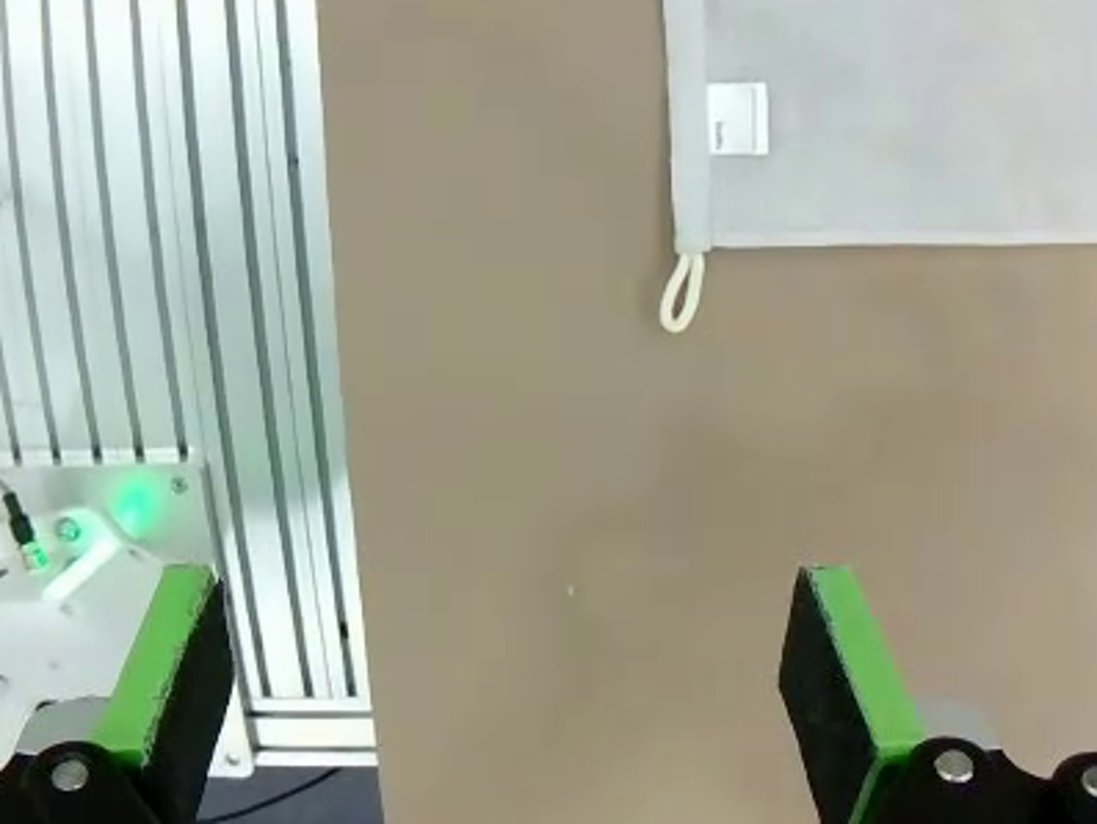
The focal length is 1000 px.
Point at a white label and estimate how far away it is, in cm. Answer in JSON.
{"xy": [733, 100], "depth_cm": 42.2}
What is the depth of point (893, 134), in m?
0.422
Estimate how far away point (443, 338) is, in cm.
45.0
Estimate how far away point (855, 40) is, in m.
0.413
